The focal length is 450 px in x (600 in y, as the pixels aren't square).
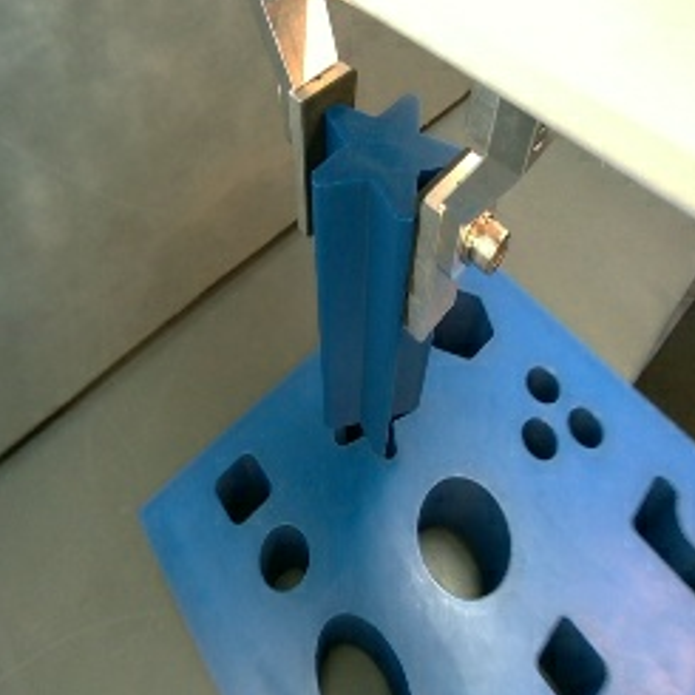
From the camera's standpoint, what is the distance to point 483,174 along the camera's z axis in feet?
0.35

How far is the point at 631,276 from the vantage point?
36.3cm

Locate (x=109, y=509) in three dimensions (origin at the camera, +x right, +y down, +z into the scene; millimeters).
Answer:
(-142, 72, 262)

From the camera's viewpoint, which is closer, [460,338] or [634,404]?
[634,404]

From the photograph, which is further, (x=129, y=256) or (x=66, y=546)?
(x=129, y=256)

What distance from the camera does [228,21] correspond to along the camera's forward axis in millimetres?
336

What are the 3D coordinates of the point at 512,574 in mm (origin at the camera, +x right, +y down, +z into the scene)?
(75, 77, 201)

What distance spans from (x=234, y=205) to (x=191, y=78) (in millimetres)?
74

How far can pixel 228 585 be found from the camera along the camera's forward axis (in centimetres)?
19.6

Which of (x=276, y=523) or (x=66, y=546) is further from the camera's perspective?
(x=66, y=546)

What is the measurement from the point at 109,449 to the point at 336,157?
0.757ft

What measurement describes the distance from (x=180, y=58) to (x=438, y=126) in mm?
257

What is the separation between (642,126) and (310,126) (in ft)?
0.32

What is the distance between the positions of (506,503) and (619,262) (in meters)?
0.24

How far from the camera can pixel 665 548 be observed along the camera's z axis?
0.23 m

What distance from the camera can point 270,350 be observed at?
31.8 cm

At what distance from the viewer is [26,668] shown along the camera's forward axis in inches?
8.77

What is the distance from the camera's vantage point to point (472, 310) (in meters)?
0.29

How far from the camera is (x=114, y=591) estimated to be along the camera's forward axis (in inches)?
9.47

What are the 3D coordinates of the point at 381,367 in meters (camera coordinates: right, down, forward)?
(0.012, 0.005, 0.154)

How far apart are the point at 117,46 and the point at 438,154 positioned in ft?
0.89

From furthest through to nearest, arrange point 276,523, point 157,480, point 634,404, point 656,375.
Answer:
point 656,375, point 157,480, point 634,404, point 276,523

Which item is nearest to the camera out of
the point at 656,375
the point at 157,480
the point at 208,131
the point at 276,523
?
the point at 276,523
